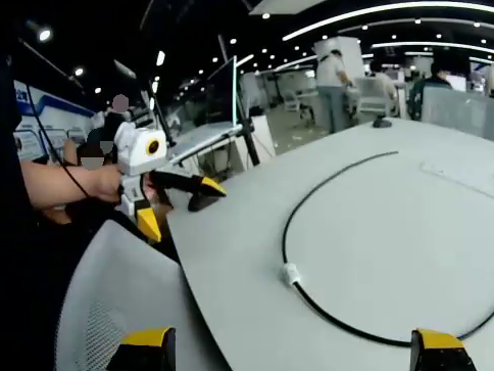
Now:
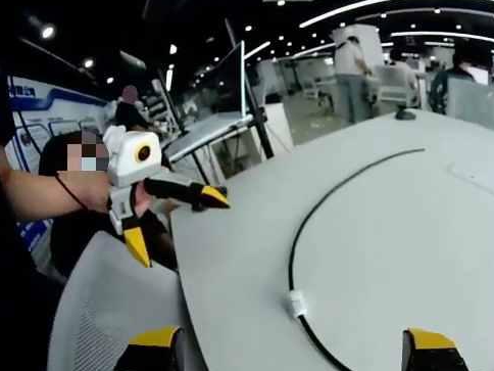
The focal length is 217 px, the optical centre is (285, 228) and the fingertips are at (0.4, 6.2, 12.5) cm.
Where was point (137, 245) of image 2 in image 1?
[150, 222]
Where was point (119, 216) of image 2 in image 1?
[132, 199]
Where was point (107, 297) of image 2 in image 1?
[116, 286]
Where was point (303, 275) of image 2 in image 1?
[295, 252]
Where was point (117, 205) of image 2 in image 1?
[129, 191]
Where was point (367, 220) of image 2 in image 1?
[350, 209]
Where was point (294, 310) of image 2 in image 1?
[289, 278]
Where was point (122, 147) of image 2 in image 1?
[135, 141]
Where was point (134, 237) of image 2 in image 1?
[147, 215]
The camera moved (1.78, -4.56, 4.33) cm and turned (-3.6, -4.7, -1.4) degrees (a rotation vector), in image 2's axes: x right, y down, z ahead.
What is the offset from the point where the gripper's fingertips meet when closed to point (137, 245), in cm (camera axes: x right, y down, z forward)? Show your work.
Match in image 1: (150, 222)
Lens distortion: too large to triangulate
Depth by eye ~ 19.3 cm
Right of the camera ~ -15.9 cm
Down from the camera ~ 1.9 cm
From the fingertips = (right, down, depth) - fingertips = (-15.9, 1.9, 19.3) - (0.4, 6.2, 12.5) = (-16.3, -4.3, 6.8) cm
Between the fingers? no
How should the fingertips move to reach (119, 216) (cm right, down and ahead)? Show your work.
Match in image 1: (132, 199)
Lens distortion: too large to triangulate
Depth by eye ~ 19.9 cm
Right of the camera ~ -19.4 cm
Down from the camera ~ -1.4 cm
From the fingertips = (right, down, depth) - fingertips = (-19.4, -1.4, 19.9) - (0.4, 6.2, 12.5) = (-19.8, -7.6, 7.4) cm
Between the fingers? no
